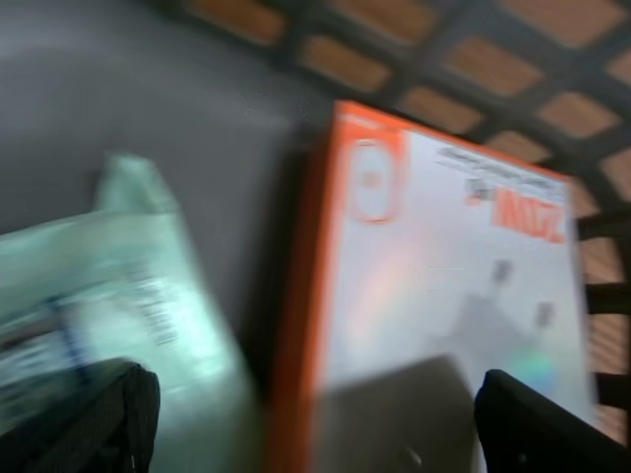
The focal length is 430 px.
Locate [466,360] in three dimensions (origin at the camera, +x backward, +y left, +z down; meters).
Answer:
(-0.105, -0.037, 0.031)

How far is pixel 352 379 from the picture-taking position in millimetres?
95

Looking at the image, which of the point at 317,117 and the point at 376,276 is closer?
the point at 376,276

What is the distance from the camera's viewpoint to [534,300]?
116 mm

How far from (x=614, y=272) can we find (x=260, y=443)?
12.7cm

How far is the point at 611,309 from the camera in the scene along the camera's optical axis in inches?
5.63

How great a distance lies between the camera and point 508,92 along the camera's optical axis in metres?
0.122

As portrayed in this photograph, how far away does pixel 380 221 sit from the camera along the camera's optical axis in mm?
106

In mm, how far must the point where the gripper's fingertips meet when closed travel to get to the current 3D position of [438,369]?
32

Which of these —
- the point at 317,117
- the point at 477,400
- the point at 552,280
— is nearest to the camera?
the point at 477,400

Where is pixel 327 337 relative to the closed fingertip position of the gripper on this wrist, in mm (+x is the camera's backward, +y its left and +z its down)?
(-1, -4, -12)

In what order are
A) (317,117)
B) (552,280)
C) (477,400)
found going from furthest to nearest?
(317,117) → (552,280) → (477,400)

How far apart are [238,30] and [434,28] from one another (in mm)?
55

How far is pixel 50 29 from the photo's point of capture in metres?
0.119

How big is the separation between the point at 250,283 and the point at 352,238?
0.040m

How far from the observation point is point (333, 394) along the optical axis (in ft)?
0.306

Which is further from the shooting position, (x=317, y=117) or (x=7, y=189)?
(x=317, y=117)

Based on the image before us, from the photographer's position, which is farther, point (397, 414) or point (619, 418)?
point (619, 418)

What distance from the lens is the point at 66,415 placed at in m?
0.068

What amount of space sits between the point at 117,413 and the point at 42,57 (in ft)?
0.330

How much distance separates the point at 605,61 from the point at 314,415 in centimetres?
11.0

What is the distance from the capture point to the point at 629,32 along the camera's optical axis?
0.097 meters

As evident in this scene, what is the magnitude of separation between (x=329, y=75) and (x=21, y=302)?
0.104 meters

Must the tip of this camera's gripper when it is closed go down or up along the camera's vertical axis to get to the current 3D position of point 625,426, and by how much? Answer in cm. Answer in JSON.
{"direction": "down", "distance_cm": 2.4}

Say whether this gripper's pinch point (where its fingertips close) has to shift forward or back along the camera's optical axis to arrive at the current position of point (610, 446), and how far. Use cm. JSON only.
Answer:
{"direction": "back", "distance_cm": 3.3}

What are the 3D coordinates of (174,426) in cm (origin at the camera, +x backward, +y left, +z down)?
(-10.4, 3.5, 4.7)

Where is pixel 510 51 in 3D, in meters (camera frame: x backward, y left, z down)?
(-0.109, -0.050, -0.047)
